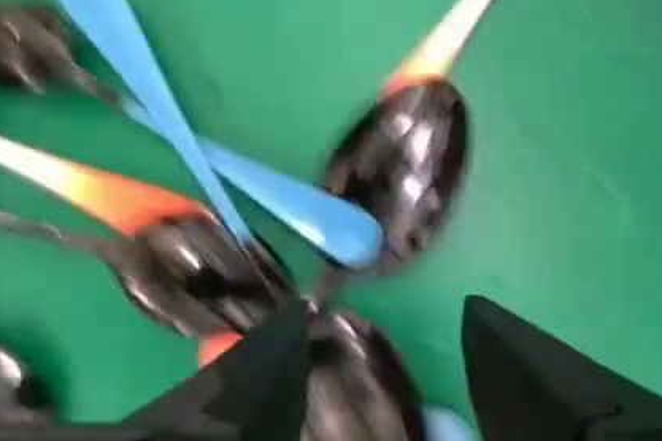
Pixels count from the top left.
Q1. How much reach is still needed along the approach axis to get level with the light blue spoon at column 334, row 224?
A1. 0.060 m

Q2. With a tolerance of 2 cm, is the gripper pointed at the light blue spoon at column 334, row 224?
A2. yes

